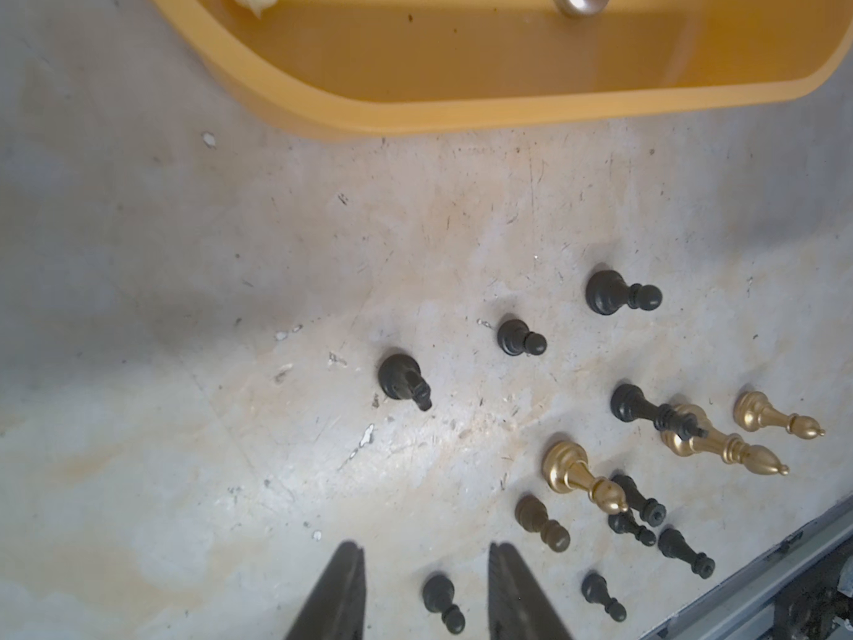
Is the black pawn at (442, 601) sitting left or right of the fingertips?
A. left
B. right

B

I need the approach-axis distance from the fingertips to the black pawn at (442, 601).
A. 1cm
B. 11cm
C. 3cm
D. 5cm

D

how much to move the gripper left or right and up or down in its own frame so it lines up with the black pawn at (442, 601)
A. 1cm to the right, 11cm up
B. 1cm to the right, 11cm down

B

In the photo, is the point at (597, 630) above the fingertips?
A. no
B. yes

A

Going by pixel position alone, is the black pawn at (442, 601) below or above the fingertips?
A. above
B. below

B

